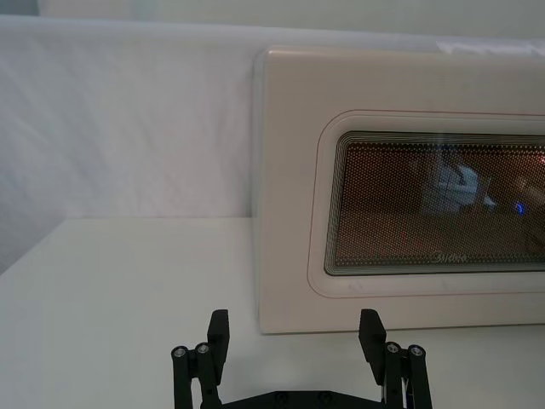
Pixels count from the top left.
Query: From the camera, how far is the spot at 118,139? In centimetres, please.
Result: approximately 50 cm
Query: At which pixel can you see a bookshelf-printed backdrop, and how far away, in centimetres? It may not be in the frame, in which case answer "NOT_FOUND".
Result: NOT_FOUND
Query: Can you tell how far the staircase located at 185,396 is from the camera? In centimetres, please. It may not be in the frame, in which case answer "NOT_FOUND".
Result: NOT_FOUND
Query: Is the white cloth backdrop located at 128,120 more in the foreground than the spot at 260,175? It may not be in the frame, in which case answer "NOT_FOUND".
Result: nope
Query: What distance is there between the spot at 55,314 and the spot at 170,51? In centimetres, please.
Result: approximately 35 cm
